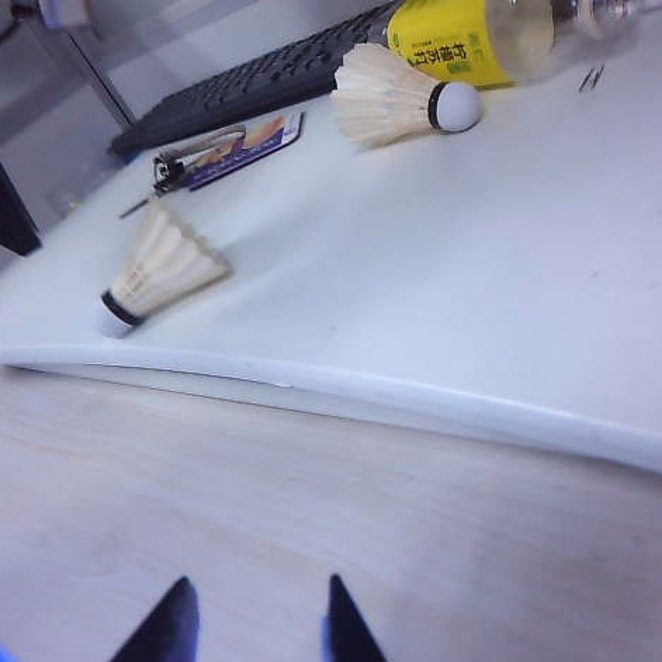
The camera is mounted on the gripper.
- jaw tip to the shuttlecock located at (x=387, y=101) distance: 34.2 cm.
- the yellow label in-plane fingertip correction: Right 7.3 cm and up 3.3 cm.
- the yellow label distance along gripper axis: 36.5 cm.
